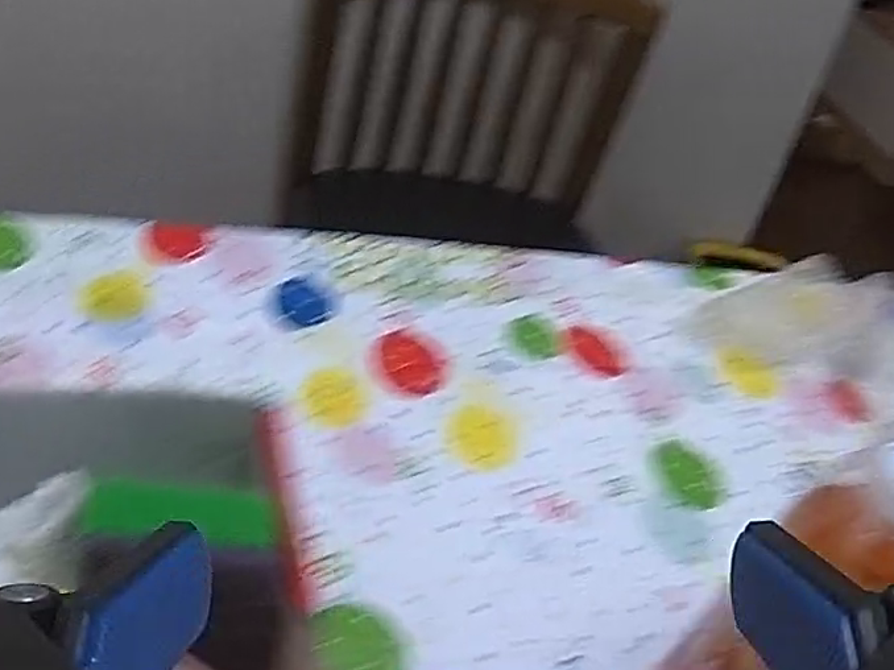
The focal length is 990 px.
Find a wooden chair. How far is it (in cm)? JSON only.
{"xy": [470, 70], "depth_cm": 127.4}
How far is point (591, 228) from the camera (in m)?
1.541
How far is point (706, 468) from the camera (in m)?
0.551
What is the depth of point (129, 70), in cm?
115.0
